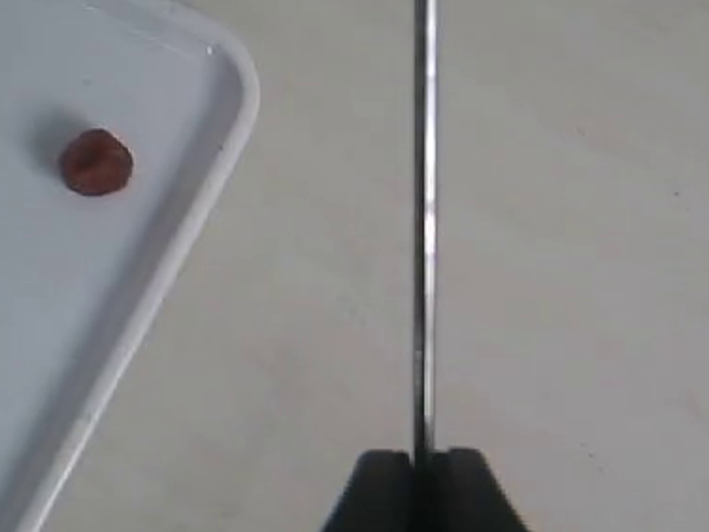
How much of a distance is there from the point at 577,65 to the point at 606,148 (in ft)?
0.11

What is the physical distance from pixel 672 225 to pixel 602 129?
4.4 centimetres

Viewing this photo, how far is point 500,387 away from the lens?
1.066 ft

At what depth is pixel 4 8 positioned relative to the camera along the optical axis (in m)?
0.34

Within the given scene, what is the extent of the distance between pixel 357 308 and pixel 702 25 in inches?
6.78

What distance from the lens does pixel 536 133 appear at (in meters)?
0.34

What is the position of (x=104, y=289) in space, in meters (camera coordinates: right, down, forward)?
(-0.084, 0.008, 0.321)

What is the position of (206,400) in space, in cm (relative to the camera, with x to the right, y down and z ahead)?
(-5.0, 4.6, 31.8)

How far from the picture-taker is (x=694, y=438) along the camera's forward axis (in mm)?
325

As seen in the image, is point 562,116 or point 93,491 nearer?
point 93,491

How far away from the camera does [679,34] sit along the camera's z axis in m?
0.35

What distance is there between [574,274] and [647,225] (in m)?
0.03

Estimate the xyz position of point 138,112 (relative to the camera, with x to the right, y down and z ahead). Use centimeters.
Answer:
(-7.6, -5.4, 33.3)

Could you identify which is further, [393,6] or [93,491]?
[393,6]

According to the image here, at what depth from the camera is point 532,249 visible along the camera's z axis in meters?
0.33

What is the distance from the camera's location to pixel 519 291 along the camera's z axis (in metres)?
0.33

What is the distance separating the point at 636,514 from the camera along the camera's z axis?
319 millimetres

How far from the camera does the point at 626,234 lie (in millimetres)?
336

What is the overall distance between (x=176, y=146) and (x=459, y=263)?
10.8 centimetres

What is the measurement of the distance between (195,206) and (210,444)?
0.265ft
